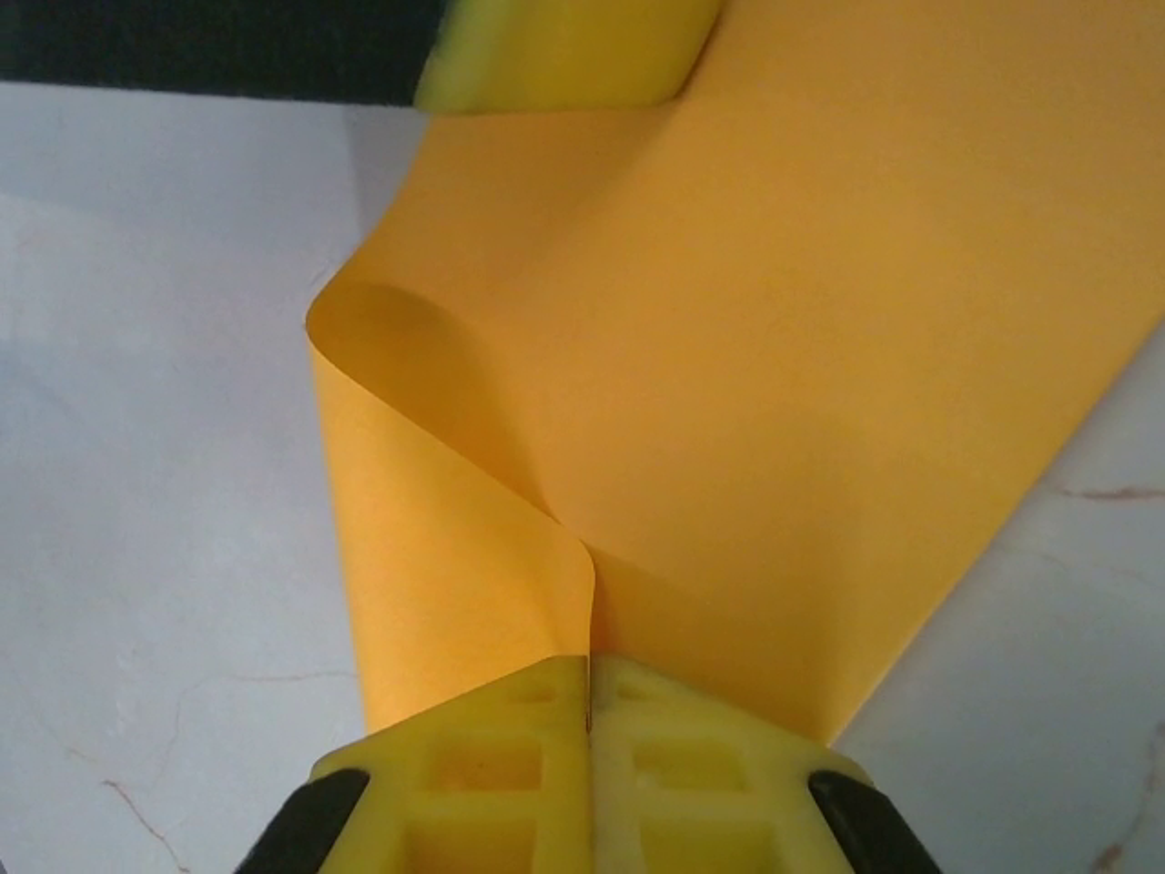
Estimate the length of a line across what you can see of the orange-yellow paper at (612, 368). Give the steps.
True size ≈ 11.0 cm
Endpoints: (317, 368), (1118, 368)
Size in the image = 1118 - 317 = 801 px
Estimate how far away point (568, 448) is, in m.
0.097
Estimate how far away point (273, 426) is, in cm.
13.5
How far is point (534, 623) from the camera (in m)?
0.099
